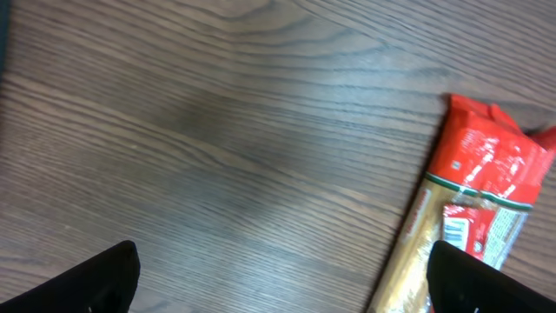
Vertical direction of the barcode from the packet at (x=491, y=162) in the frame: down
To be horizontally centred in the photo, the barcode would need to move left.
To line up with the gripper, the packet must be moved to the left in this image.
